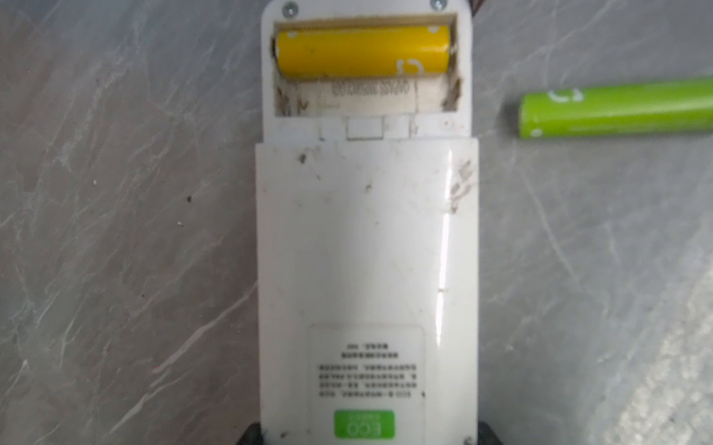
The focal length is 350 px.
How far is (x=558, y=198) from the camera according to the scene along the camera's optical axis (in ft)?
0.285

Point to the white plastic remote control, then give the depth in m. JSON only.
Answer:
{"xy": [364, 243], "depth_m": 0.083}

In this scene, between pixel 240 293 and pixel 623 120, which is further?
pixel 240 293

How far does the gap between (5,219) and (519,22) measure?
245 millimetres

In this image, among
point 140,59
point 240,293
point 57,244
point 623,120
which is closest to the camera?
point 623,120

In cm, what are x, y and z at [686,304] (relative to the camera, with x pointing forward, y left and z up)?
(7.6, -7.7, -1.8)

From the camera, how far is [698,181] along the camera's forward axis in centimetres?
7.6

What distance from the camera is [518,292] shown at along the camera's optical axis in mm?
90

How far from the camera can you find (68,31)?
0.166 m

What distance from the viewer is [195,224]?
0.441ft

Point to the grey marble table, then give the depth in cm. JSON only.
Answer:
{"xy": [48, 264], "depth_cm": 17.0}

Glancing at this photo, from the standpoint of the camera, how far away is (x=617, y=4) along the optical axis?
0.275 feet

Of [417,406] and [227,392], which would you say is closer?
[417,406]

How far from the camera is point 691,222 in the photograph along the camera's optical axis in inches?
3.00

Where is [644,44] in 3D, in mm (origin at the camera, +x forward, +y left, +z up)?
(81, -68, 39)

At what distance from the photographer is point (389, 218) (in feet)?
0.271

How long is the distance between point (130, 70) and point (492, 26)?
14.0cm

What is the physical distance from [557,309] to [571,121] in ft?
0.142

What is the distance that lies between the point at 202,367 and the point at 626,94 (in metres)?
0.153
